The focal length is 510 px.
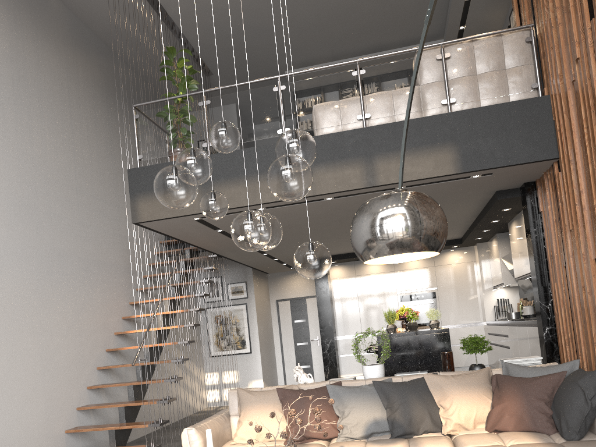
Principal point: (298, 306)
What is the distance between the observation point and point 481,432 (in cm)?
394

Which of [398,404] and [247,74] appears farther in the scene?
[247,74]

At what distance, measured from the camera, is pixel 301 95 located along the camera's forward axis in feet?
17.3

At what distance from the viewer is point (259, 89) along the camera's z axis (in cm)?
537

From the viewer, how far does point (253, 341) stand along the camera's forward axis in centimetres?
999

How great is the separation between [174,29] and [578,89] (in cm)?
588

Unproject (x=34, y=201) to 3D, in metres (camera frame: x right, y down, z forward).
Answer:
(-2.99, -1.20, 5.78)

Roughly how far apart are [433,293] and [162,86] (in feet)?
20.4

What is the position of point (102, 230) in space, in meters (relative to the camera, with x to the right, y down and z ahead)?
(-2.72, -1.05, 7.10)

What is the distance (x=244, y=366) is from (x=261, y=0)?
6208mm

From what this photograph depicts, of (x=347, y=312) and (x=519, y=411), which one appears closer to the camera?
(x=519, y=411)

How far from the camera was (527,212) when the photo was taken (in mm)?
5495

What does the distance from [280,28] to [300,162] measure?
6361mm

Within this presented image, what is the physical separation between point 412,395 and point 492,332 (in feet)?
16.3

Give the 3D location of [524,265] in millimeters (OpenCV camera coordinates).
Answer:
(2973, -543, 6698)

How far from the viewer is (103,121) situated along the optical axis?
745 centimetres

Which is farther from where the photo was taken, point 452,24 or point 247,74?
point 247,74

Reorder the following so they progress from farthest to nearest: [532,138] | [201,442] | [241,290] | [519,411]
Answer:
[241,290] → [532,138] → [201,442] → [519,411]

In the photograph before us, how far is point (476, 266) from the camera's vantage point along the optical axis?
932 cm

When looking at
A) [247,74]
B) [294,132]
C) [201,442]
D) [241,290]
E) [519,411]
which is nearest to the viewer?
[294,132]

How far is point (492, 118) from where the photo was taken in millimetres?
4828

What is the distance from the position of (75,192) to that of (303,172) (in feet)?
16.5

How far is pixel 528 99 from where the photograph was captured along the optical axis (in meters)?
4.77
